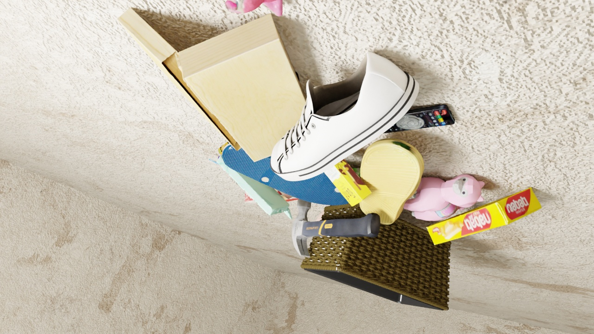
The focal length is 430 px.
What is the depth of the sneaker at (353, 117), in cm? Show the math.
Edge pixels: (270, 166), (411, 76)
Real span parallel to the image plane: about 22.3 cm
Span in pixels = sqrt((411 - 270)^2 + (166 - 76)^2) = 167 px
Depth = focal length * real span / span in pixels = 430 * 22.3 / 167 = 57.4 cm
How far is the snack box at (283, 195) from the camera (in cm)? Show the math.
Edge pixels: (244, 198), (296, 198)
Real span parallel to the image plane: about 14.0 cm
Span in pixels = 296 - 244 = 52 px
Depth = focal length * real span / span in pixels = 430 * 14.0 / 52 = 115.8 cm
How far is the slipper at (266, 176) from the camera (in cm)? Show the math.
Edge pixels: (224, 161), (343, 196)
Real span parallel to the image plane: about 24.9 cm
Span in pixels = sqrt((343 - 224)^2 + (196 - 161)^2) = 124 px
Depth = focal length * real span / span in pixels = 430 * 24.9 / 124 = 86.3 cm
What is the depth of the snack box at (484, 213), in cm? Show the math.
Edge pixels: (431, 239), (537, 199)
Real span parallel to the image plane: about 21.2 cm
Span in pixels = sqrt((537 - 431)^2 + (239 - 199)^2) = 113 px
Depth = focal length * real span / span in pixels = 430 * 21.2 / 113 = 80.7 cm
